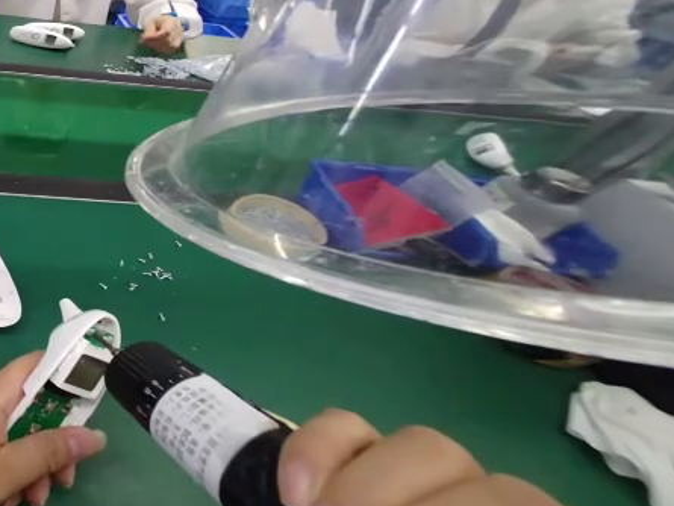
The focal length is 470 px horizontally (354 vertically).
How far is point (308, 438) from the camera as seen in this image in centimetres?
16.4

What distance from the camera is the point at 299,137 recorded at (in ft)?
2.757

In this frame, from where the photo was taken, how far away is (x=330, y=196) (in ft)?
1.613

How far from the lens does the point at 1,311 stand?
0.277m

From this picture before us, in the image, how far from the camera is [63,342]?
8.85 inches

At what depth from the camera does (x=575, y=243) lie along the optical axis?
586 millimetres

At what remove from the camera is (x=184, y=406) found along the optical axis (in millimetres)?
181

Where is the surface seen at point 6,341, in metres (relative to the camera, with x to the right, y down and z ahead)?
(-0.179, 0.089, 0.278)

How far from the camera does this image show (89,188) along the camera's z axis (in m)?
0.696

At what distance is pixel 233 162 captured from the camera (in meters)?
0.782
